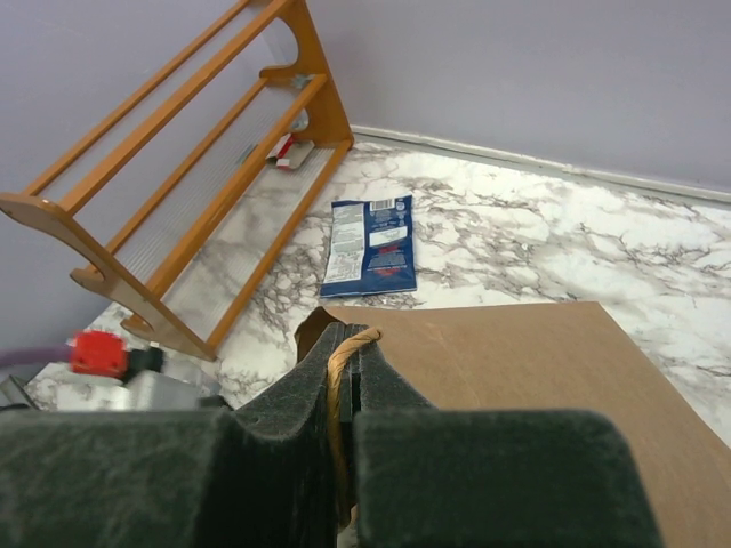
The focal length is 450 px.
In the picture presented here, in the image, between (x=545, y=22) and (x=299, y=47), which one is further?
(x=299, y=47)

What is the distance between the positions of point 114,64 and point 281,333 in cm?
50.8

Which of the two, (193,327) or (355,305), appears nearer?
(355,305)

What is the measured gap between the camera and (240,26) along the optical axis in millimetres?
658

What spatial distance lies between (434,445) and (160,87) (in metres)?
0.666

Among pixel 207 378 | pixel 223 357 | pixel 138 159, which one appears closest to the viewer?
pixel 207 378

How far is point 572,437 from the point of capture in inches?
1.29

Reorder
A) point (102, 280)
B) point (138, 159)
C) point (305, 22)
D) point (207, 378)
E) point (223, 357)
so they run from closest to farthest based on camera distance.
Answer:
point (102, 280) < point (207, 378) < point (223, 357) < point (305, 22) < point (138, 159)

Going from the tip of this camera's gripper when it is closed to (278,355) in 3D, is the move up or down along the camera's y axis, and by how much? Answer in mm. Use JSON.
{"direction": "down", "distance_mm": 90}

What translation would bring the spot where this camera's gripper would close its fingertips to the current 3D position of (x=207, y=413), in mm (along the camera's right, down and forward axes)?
(-5, -8, -115)

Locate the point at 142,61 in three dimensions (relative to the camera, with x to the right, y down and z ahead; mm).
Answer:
(-373, -356, 735)

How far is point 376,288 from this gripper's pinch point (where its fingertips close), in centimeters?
47.9

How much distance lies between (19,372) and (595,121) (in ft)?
3.269

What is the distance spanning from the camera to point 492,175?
2.359 ft

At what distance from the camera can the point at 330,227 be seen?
2.459 feet

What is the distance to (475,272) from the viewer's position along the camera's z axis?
1.991 ft

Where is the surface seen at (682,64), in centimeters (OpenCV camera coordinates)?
(35.8, -24.1, 50.5)

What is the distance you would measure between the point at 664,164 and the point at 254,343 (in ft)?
2.022

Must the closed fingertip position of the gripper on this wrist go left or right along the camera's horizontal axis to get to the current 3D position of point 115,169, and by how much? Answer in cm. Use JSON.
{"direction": "left", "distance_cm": 25.3}

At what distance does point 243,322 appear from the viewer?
671 mm

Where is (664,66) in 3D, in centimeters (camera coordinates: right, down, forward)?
(34.6, -24.4, 51.8)

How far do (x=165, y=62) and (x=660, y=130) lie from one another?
2.529 feet

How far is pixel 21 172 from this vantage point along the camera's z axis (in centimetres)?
65.9

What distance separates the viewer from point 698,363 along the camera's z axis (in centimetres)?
45.5

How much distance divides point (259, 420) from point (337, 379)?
2.7cm

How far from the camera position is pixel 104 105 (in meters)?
0.714

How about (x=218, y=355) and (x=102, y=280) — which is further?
(x=218, y=355)
